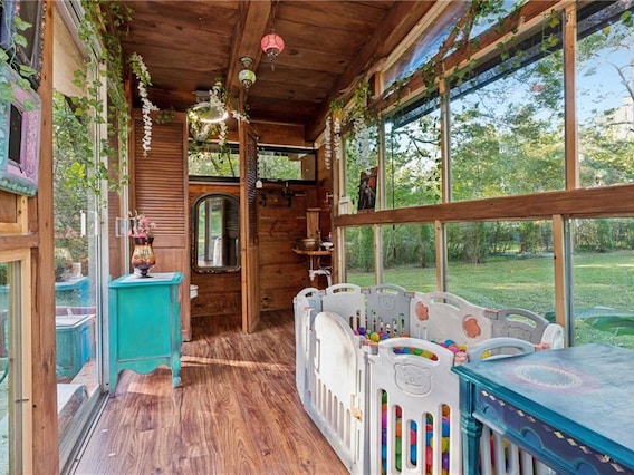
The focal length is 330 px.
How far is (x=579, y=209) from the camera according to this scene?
1.40 metres

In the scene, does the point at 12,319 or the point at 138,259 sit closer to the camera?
the point at 12,319

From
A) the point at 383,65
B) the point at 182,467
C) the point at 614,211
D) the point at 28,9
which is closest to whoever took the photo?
the point at 28,9

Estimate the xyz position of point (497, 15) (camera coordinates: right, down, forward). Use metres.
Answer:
(0.96, -1.19, 1.79)

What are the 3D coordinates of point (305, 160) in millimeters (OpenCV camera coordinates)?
(-178, -1179, 5065)

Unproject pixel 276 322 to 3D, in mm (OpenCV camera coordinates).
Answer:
(-523, 1098, 4282)

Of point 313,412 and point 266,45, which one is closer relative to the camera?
point 313,412

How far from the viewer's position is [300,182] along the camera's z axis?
5.05m

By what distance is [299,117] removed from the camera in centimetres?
477

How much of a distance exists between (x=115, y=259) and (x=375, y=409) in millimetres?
2396

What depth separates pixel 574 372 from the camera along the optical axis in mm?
1029

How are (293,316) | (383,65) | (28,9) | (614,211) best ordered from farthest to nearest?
(293,316)
(383,65)
(614,211)
(28,9)

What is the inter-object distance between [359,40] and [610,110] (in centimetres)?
221

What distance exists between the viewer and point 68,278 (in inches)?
71.6

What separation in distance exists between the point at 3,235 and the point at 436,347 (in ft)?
4.73

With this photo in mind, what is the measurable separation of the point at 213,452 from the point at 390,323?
1.36m

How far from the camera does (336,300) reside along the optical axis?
8.02ft

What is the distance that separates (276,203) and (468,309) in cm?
350

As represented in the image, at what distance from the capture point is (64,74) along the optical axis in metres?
1.78

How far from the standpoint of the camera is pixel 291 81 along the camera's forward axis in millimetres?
3705

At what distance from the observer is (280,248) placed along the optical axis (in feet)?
16.3

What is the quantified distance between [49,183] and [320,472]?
69.5 inches
